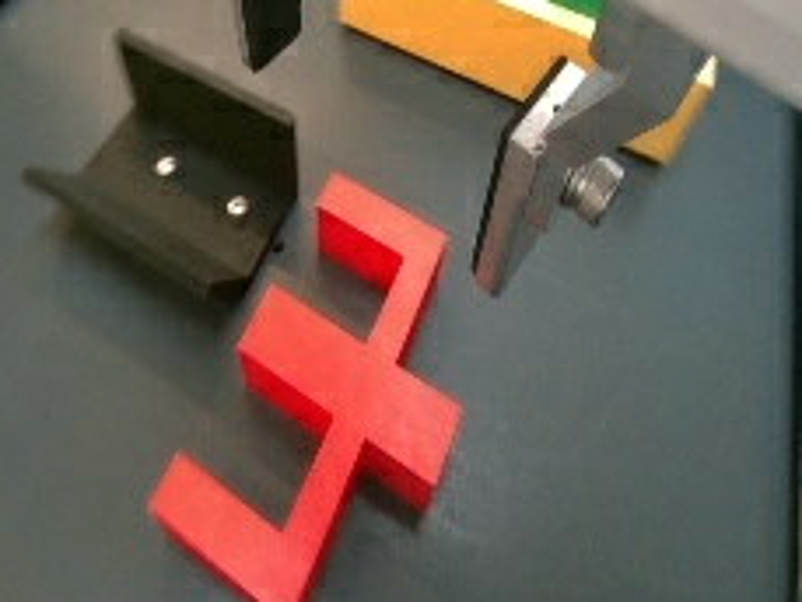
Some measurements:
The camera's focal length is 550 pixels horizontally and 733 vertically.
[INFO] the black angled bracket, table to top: 4.7cm
